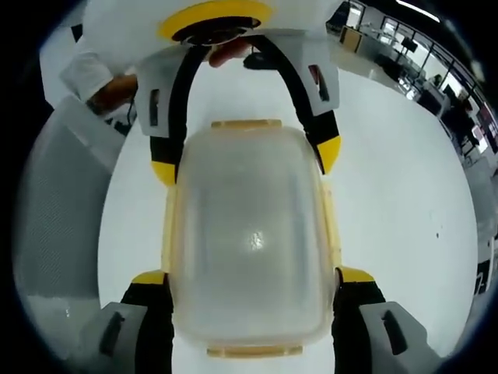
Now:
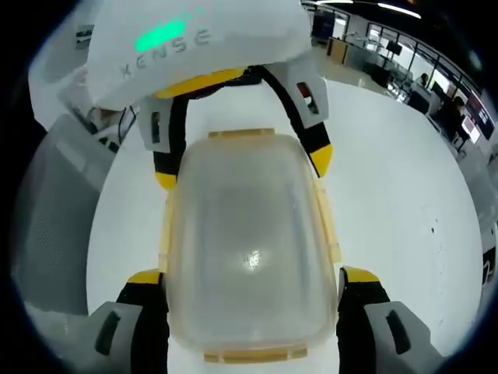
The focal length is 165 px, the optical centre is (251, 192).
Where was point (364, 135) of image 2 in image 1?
[374, 132]
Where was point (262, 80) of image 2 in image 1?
[270, 67]
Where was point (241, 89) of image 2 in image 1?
[248, 75]
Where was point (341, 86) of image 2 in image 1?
[351, 78]
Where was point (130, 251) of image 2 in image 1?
[134, 251]
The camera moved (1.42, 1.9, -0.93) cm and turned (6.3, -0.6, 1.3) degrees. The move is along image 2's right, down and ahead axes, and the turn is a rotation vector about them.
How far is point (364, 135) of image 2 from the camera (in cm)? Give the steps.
Match in image 1: (374, 132)
Lens distortion: too large to triangulate
Depth by eye ≈ 26.4 cm
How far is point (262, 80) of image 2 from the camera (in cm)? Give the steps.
Match in image 1: (270, 67)
Lens distortion: too large to triangulate
Depth by eye ≈ 36.9 cm
